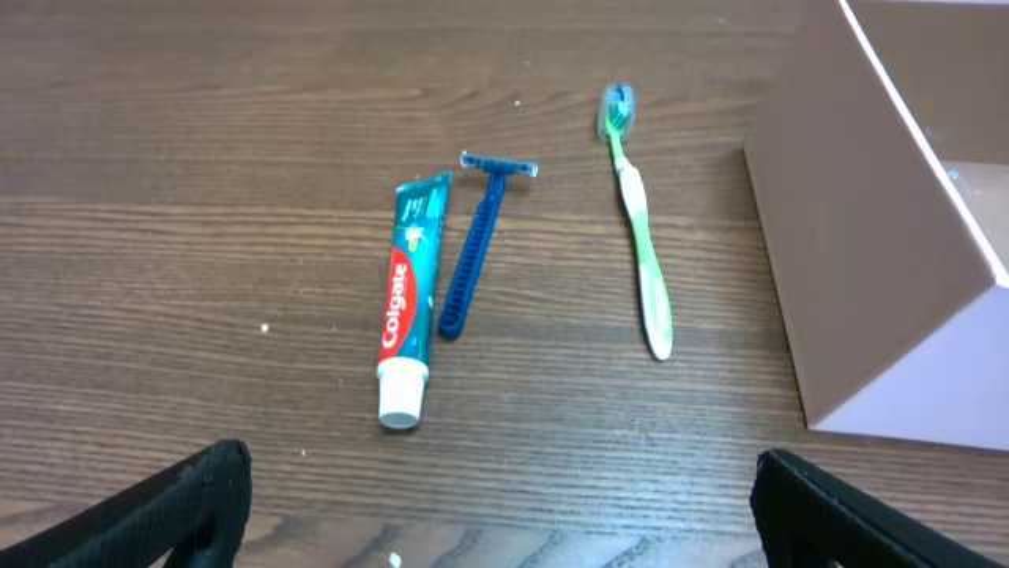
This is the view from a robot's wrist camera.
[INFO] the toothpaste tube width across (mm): 20
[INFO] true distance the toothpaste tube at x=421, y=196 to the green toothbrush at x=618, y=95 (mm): 140
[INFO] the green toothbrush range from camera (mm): 312
